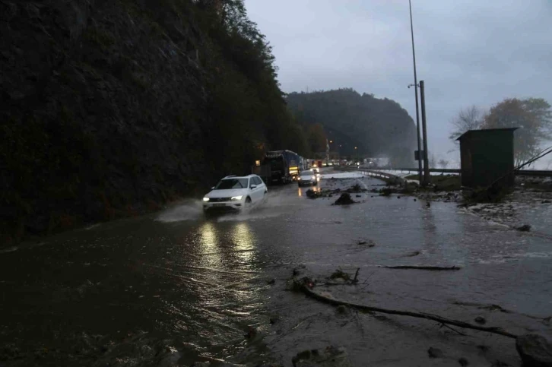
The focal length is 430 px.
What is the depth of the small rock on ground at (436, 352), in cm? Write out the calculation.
Opposite edges: (427, 352), (442, 352)
Physical size ≈ 14.2 cm
Size in pixels = 442 - 427 = 15 px
Distance from the camera = focal length · physical size / size in pixels = 430 · 14.2 / 15 = 407.1 cm
